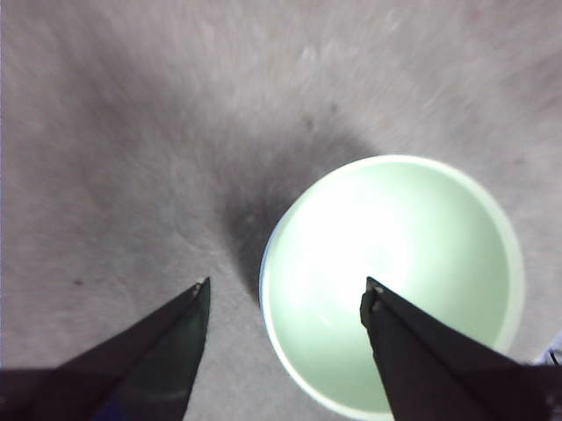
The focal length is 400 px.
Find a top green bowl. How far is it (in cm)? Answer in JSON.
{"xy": [405, 221], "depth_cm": 27.3}
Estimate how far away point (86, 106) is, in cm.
27.0
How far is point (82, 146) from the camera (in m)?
0.266
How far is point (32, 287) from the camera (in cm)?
24.7
